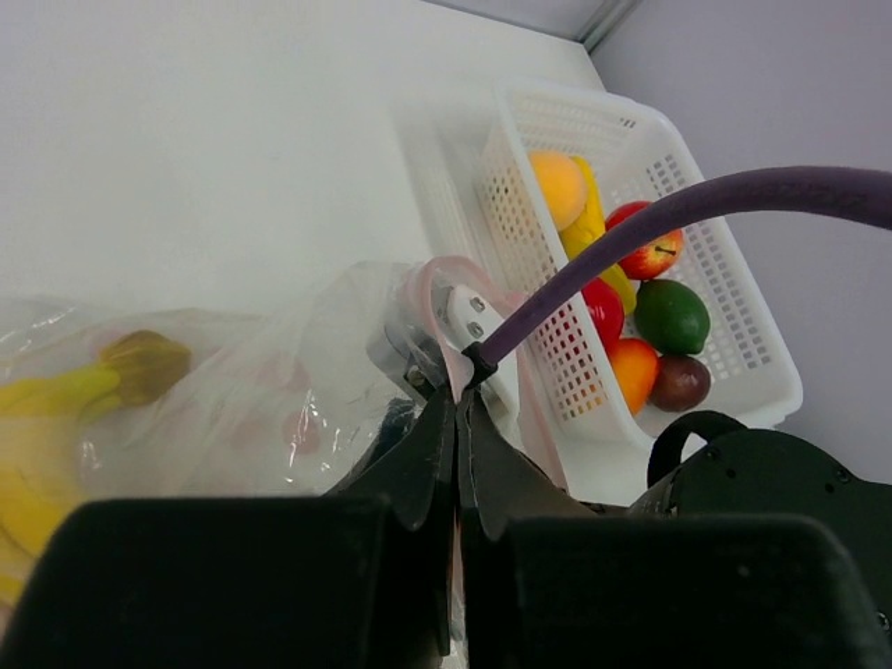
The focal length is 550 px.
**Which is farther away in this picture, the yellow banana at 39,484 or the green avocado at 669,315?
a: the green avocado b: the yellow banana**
a

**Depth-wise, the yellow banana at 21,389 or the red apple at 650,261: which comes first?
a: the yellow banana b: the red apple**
a

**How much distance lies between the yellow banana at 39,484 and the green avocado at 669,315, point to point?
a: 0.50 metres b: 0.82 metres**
a

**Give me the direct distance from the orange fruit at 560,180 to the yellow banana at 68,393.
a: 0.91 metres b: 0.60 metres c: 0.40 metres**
c

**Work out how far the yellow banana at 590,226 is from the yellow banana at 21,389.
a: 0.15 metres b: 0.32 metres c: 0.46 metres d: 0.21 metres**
c

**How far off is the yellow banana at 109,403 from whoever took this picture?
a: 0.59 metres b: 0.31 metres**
b

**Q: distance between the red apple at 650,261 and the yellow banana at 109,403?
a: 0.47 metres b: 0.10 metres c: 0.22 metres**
a

